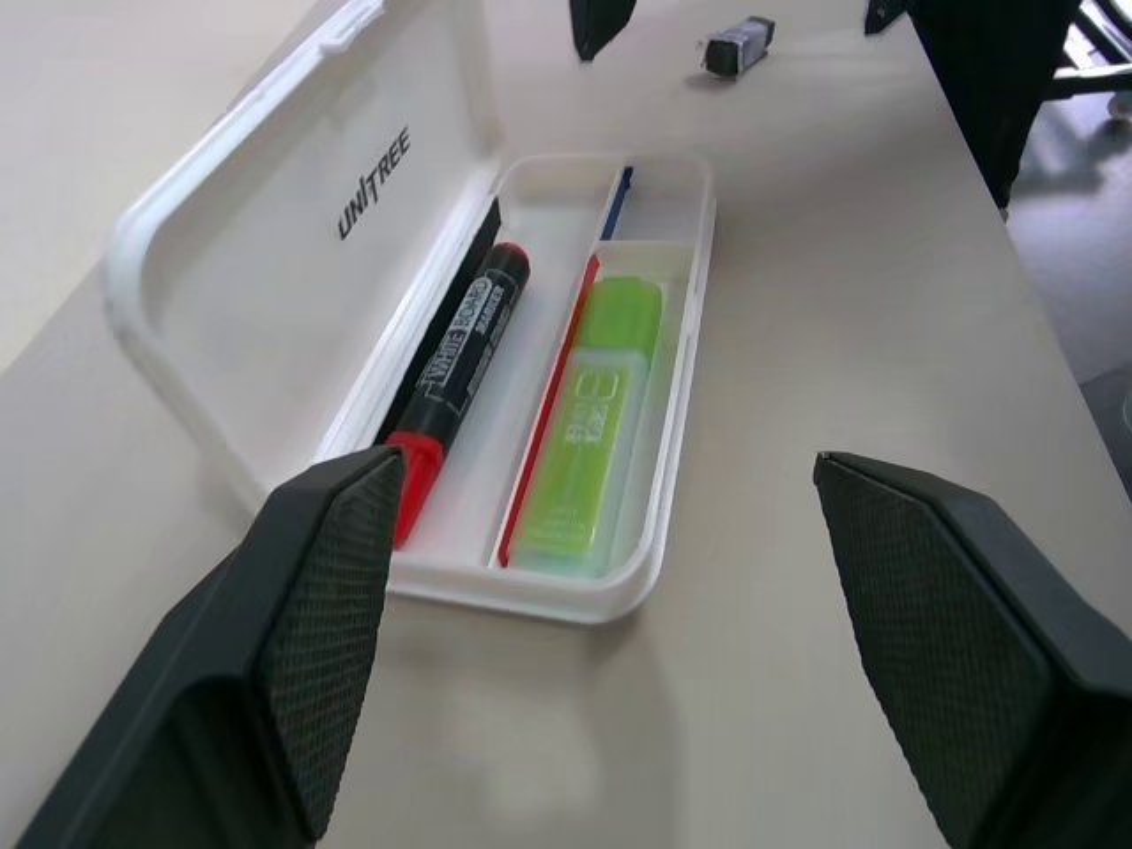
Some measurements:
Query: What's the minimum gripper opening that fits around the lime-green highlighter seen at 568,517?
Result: approx. 22 millimeters
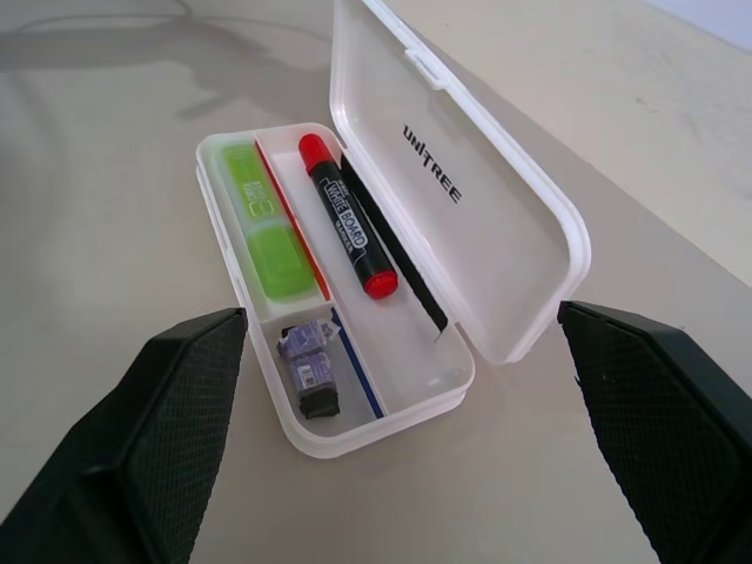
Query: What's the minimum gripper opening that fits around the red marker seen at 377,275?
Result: approx. 16 millimeters
